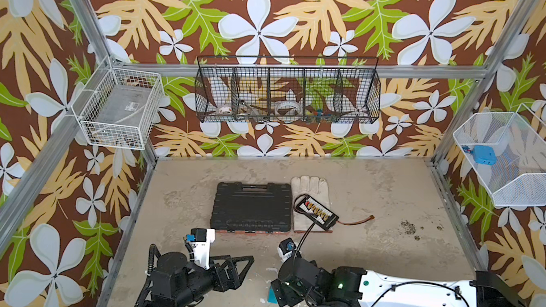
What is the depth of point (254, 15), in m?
0.834
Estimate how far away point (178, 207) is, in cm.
107.9
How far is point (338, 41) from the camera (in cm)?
89.3
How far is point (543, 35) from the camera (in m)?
0.769
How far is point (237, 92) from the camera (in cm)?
99.3
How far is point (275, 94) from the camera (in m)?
1.001
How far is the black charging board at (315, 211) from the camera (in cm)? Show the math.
Edge pixels: (295, 198), (335, 224)
True size ≈ 16.7 cm
Size in the image = √((335 - 295)² + (224 - 198)²) = 48 px
Focal length ≈ 300 px
Depth = focal length · true size / size in the image = 300 · 16.7 / 48 = 104.4 cm
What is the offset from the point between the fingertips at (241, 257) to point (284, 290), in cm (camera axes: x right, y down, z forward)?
10.7, 6.3, -5.5
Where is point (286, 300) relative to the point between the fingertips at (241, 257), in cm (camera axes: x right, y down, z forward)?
11.0, 8.7, -5.5
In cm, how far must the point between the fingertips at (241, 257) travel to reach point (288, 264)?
17.4
